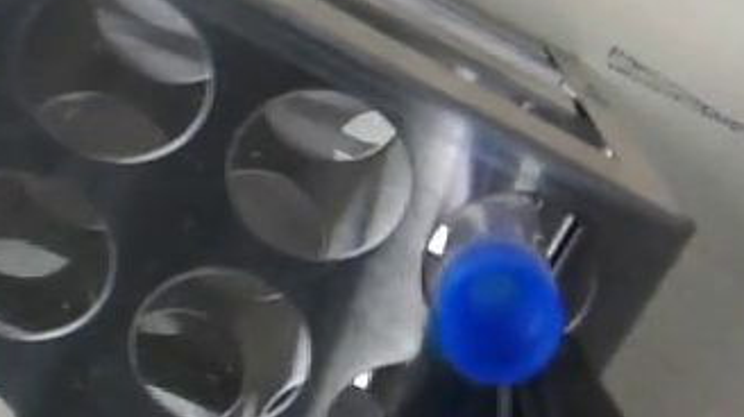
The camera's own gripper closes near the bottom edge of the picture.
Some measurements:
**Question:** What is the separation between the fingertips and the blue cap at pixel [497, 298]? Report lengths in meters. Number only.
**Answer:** 0.024

